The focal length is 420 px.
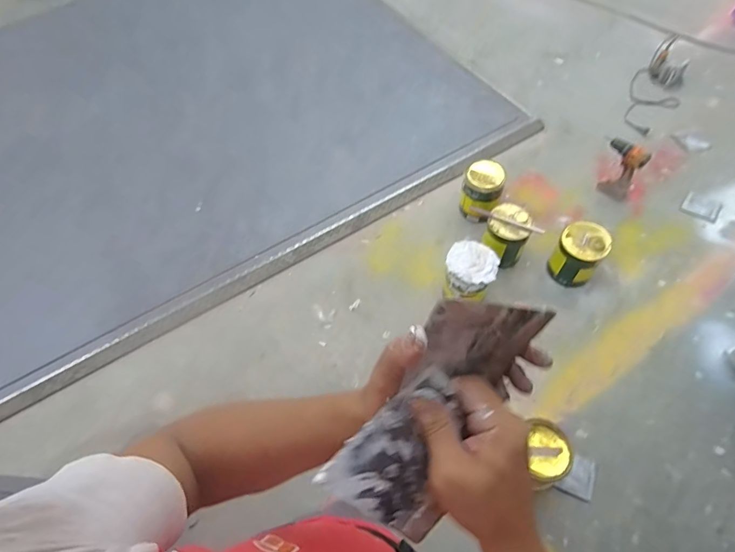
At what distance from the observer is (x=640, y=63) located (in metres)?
2.284

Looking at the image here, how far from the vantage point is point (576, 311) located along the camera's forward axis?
154.3 cm

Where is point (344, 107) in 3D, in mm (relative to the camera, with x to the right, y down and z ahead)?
(-120, -883, 2196)

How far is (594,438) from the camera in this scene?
4.437 ft

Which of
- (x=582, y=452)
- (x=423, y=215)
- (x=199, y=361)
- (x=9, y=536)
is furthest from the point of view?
(x=423, y=215)

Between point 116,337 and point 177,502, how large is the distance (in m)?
1.569

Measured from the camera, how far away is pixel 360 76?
2.330 meters

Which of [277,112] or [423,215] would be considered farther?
[277,112]

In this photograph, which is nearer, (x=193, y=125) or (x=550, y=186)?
(x=550, y=186)

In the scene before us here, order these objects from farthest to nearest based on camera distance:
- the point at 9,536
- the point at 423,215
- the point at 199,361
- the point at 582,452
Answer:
1. the point at 423,215
2. the point at 199,361
3. the point at 582,452
4. the point at 9,536

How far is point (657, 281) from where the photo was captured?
64.74 inches

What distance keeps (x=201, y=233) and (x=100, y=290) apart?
0.647 m

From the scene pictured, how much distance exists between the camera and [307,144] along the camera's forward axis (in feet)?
6.591

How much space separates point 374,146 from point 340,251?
0.615 metres

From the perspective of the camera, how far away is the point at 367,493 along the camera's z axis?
291 mm

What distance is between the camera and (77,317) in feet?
6.603

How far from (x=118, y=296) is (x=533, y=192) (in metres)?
1.985

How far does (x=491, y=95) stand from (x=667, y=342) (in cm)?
144.3

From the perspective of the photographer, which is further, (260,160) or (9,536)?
(260,160)

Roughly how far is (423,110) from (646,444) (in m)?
1.737

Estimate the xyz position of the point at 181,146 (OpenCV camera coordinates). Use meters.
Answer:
(-0.920, -0.638, 2.063)

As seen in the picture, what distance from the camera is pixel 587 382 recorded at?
1.455 metres

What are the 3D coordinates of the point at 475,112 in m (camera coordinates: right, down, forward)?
(0.557, -0.843, 2.151)
